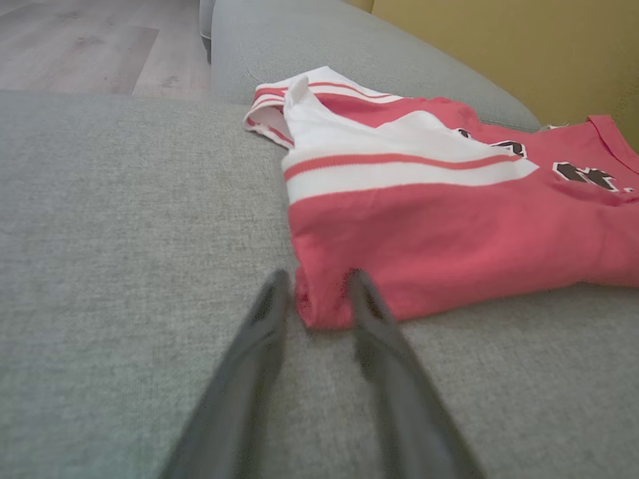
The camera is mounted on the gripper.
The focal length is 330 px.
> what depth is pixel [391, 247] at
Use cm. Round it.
11 centimeters
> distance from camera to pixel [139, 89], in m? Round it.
1.12 meters
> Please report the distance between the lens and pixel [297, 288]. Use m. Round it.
0.10 meters
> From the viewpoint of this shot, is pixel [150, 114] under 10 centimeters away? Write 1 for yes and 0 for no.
0
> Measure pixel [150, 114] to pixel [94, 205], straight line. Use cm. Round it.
10 centimeters
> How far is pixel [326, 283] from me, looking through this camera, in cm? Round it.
10 centimeters
